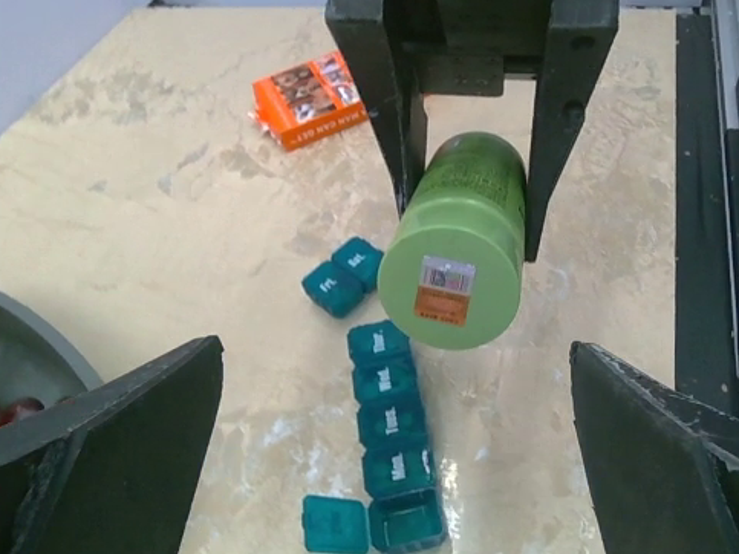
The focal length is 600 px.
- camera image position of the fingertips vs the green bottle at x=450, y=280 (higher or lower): Lower.
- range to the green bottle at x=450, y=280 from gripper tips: 59 millimetres.
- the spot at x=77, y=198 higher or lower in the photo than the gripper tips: Higher.
